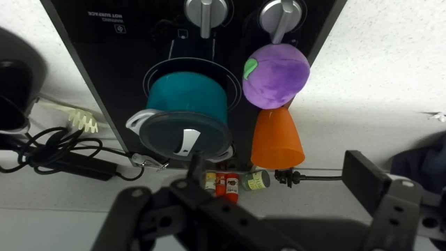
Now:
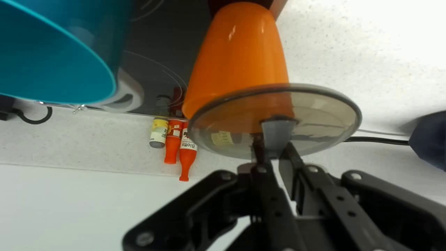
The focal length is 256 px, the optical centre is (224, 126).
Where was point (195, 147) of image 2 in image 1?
[237, 191]
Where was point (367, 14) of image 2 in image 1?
[330, 106]
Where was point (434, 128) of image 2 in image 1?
[401, 163]
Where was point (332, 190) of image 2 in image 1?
on the gripper
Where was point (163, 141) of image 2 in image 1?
[214, 188]
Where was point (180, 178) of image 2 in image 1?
hidden
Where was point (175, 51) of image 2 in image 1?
[233, 128]
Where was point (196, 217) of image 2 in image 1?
on the gripper
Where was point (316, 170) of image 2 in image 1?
on the gripper
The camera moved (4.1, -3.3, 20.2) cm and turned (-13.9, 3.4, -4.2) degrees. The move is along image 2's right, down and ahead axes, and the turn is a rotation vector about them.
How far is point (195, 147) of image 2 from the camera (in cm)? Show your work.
Match in image 1: (237, 191)
Lens distortion: small
With the camera's turn undone = (237, 191) rotated by (13.9, -3.4, 4.2) degrees = (219, 128)
Disparity in x = 219 - 195 = 24 px
Pixels from centre = 219 - 224 = -5 px
Depth = (focal length × move right - pixels from centre × move ahead) / disparity = (256 × 4.1 - (-5) × 20.2) / 24 = (1049.6 - (-101)) / 24 = 1150.6 / 24 = 47.9 cm
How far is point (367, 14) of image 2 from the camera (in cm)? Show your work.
Match in image 1: (330, 106)
Lens distortion: small
With the camera's turn undone = (330, 106) rotated by (13.9, -3.4, 4.2) degrees = (320, 50)
Disparity in x = 320 - 367 = -47 px
Pixels from centre = 320 - 224 = 96 px
Depth = (focal length × move right - pixels from centre × move ahead) / disparity = (256 × 4.1 - 96 × 20.2) / (-47) = (1049.6 - 1939.2) / (-47) = -889.6 / (-47) = 18.9 cm
